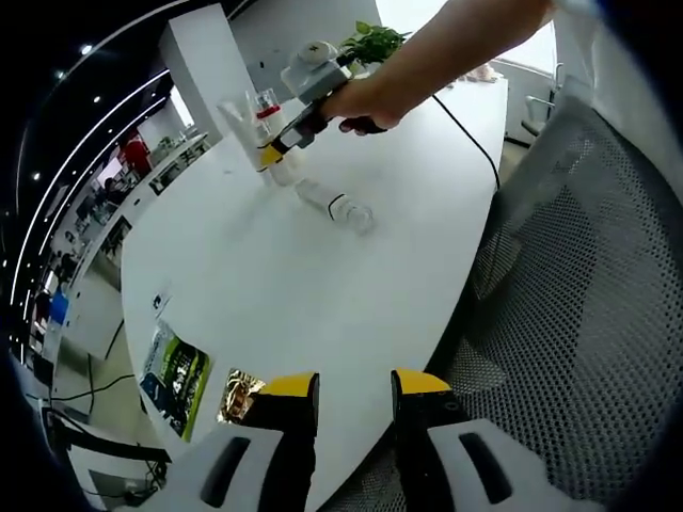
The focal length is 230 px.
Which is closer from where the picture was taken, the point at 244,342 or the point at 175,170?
the point at 244,342

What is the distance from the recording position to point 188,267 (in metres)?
0.30

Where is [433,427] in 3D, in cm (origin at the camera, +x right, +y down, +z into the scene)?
(2.8, 5.4, 6.1)

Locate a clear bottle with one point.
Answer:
(336, 205)

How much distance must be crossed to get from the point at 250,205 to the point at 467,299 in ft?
1.14

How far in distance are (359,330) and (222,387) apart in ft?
0.50

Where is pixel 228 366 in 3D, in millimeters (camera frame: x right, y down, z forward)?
(-124, 97, 188)

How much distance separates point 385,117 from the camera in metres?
0.21

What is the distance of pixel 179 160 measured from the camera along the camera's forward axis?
280.0 centimetres

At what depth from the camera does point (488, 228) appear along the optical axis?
222 mm

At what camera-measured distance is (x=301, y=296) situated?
8.53 inches

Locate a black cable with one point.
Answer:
[470,136]

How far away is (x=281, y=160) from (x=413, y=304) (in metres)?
0.30

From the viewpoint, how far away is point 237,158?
543 mm

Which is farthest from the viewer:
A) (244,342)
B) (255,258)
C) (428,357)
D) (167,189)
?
(167,189)

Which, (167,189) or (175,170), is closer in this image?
(167,189)

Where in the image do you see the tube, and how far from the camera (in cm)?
[240,125], 26.9 cm

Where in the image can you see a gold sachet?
[240, 396]

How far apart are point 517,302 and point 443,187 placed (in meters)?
0.18

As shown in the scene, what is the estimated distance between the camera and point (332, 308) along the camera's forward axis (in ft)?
0.66

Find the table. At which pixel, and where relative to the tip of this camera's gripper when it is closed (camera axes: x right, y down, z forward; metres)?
[276, 287], offset (-0.077, -0.032, 0.106)

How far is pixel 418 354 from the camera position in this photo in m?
0.16

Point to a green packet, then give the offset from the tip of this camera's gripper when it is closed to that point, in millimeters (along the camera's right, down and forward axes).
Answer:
[176, 376], offset (-210, 78, 64)
